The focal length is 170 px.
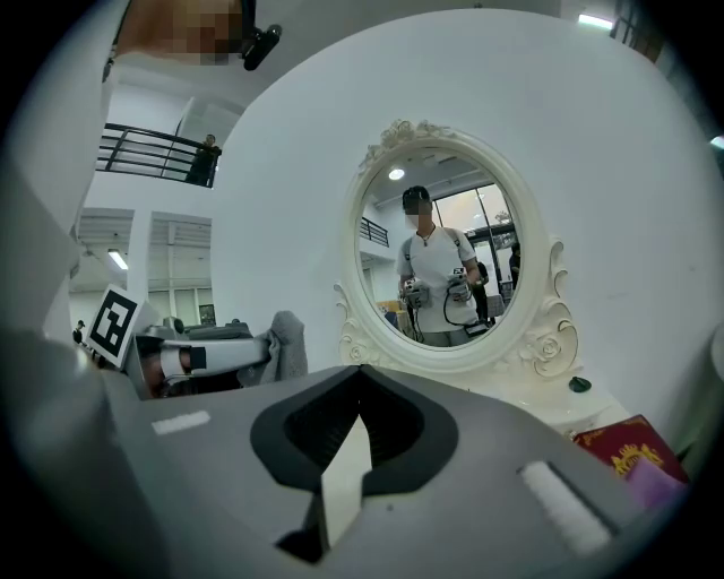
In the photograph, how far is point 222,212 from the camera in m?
1.246

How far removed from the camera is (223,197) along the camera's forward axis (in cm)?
124.7

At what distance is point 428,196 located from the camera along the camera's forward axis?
0.436 meters

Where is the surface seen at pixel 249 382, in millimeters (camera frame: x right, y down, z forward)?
(-107, 93, 132)

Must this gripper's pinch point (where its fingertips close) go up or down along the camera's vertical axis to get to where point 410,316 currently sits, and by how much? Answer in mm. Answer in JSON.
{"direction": "down", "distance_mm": 36}

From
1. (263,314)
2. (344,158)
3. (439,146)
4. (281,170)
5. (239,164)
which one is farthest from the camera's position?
(239,164)

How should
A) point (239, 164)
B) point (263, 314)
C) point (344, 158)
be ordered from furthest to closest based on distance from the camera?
point (239, 164) → point (263, 314) → point (344, 158)

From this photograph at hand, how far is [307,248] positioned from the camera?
0.616m

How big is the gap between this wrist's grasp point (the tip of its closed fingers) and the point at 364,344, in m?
0.419

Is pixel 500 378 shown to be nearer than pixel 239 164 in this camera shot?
Yes

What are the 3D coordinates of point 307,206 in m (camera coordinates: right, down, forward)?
(-0.212, -0.305, 0.609)

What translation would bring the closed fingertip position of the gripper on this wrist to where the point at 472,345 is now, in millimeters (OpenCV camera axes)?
(281, 97, 264)

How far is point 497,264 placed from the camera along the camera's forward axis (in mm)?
352

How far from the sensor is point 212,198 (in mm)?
1549

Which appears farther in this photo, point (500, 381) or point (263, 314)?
point (263, 314)

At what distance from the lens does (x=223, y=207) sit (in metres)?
1.232

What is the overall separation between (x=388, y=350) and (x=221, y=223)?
1739mm

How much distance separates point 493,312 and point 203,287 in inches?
197.21

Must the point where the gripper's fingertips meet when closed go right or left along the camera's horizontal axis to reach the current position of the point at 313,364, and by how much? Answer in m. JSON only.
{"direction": "left", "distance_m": 0.187}

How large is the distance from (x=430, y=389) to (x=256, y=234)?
103.9 cm

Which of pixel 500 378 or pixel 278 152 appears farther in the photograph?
pixel 278 152

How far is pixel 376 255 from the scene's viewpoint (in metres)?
0.528

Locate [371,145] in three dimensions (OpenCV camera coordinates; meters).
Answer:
(0.029, -0.426, 0.434)

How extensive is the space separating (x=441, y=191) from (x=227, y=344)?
54.9 cm

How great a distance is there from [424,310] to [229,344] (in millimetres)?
446

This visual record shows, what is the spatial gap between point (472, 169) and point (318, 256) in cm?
54.2

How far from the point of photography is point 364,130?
1.525 ft
